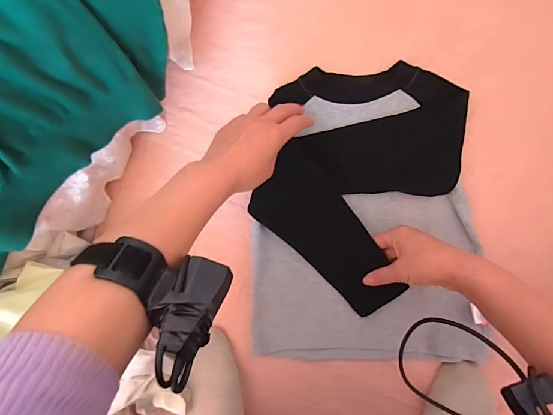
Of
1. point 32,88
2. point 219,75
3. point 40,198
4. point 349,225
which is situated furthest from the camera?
point 219,75

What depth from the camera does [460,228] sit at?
46.0cm

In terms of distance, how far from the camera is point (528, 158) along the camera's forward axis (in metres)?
0.470

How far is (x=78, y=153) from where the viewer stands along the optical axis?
39.0 cm

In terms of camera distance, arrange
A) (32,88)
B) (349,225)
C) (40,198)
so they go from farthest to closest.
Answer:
(349,225) > (40,198) > (32,88)

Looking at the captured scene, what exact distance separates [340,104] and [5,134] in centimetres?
37.6

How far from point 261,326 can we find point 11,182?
32.6cm

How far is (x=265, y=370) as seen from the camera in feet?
1.588

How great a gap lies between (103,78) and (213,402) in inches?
16.09

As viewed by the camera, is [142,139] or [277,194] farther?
[142,139]

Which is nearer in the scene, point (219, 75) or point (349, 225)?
point (349, 225)

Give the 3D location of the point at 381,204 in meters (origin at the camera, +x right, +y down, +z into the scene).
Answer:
(0.141, -0.004, 0.477)

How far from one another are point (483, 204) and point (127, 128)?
484 millimetres

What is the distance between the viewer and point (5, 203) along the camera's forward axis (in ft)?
1.158

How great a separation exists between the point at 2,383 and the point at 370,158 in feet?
1.383

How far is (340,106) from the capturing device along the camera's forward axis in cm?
48.6

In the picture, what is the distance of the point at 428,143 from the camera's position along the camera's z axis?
46.7cm

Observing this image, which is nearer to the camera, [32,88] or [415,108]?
[32,88]

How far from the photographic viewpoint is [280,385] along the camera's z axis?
482mm

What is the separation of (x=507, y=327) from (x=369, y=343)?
190 millimetres

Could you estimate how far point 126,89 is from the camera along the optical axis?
392mm

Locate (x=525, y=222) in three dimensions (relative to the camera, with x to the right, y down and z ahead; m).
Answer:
(0.331, 0.020, 0.475)

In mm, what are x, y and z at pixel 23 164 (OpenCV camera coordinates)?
(-245, -42, 347)
